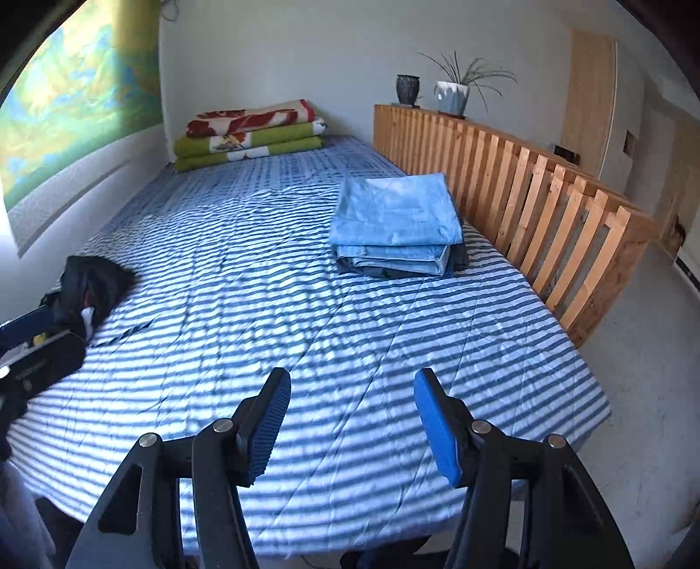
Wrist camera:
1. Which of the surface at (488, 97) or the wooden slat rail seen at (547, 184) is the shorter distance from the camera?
The wooden slat rail seen at (547, 184).
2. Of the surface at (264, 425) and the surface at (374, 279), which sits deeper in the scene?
The surface at (374, 279).
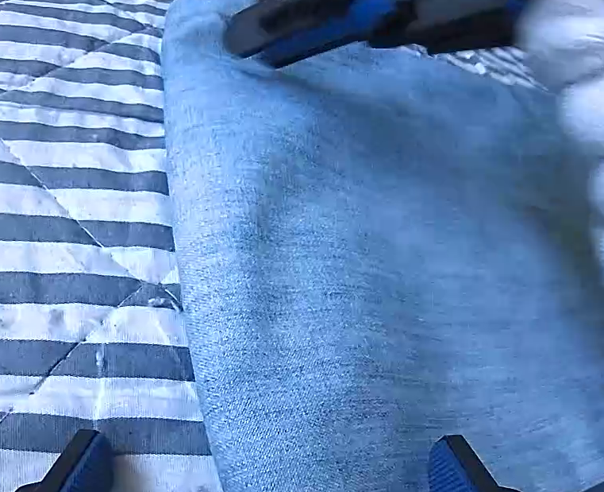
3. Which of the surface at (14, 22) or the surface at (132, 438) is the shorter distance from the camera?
The surface at (132, 438).
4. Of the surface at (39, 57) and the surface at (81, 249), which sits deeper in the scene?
The surface at (39, 57).
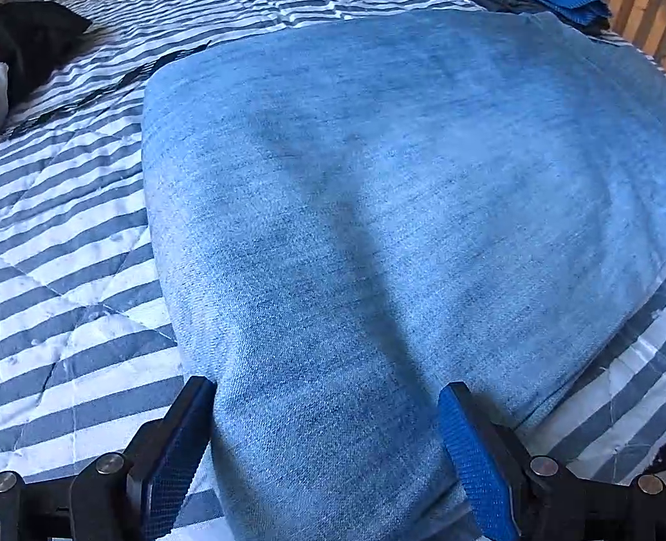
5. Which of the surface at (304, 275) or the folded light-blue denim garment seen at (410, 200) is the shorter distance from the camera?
The surface at (304, 275).
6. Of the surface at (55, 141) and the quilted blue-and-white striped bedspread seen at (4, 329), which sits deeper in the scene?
The surface at (55, 141).
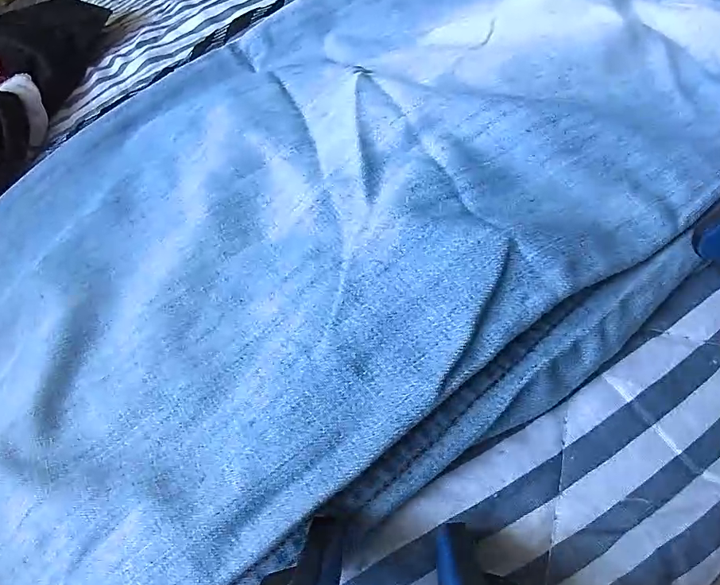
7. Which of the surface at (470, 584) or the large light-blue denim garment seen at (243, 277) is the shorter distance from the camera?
The surface at (470, 584).
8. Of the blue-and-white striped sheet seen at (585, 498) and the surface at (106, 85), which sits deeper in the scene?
The surface at (106, 85).
